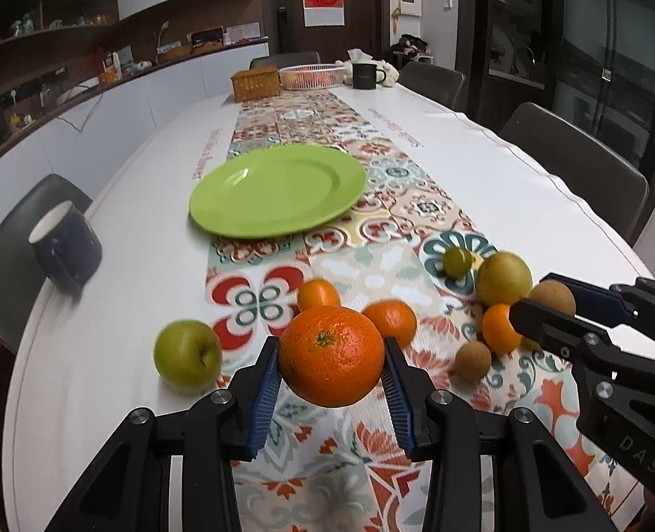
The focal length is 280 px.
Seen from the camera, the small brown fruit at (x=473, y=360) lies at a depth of 16.1 cm.
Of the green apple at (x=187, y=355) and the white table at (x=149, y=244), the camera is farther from the white table.
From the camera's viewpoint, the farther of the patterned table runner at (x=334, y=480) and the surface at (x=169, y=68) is the surface at (x=169, y=68).
